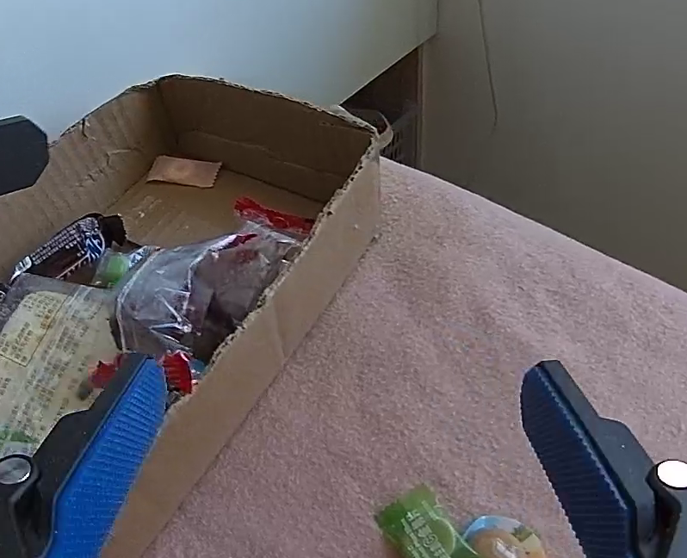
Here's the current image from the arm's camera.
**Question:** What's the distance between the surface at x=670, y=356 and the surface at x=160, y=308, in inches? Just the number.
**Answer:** 9.1

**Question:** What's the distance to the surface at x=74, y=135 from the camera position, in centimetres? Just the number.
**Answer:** 27.5

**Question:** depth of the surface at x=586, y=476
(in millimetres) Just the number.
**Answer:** 79

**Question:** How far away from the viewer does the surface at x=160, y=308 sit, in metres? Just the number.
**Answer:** 0.179

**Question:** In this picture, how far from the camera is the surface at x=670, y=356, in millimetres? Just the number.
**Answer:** 224

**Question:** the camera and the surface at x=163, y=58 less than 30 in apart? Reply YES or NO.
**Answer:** YES

